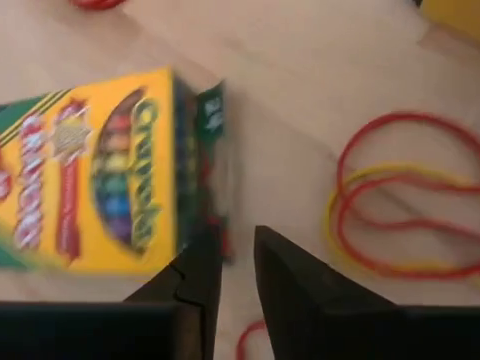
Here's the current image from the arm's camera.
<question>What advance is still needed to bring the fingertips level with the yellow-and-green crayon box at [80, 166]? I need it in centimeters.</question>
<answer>2 centimeters.</answer>
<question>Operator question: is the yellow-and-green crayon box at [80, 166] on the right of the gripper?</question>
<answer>No</answer>
